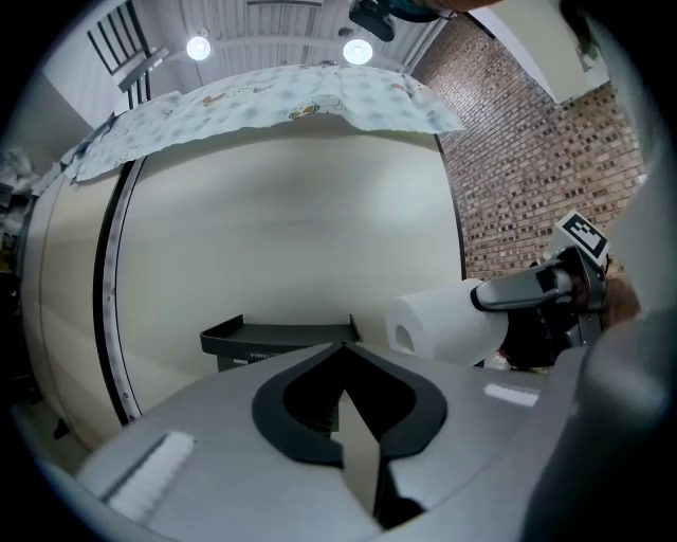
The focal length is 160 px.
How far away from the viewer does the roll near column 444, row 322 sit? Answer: Approximately 4.6 inches.
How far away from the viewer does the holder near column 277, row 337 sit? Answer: Approximately 6.9 inches.
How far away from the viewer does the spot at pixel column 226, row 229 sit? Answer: Approximately 9.6 inches.
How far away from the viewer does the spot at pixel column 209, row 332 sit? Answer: Approximately 5.8 inches.
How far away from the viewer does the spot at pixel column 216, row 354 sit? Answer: Approximately 5.2 inches.
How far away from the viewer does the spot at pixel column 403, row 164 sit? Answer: Approximately 10.9 inches.
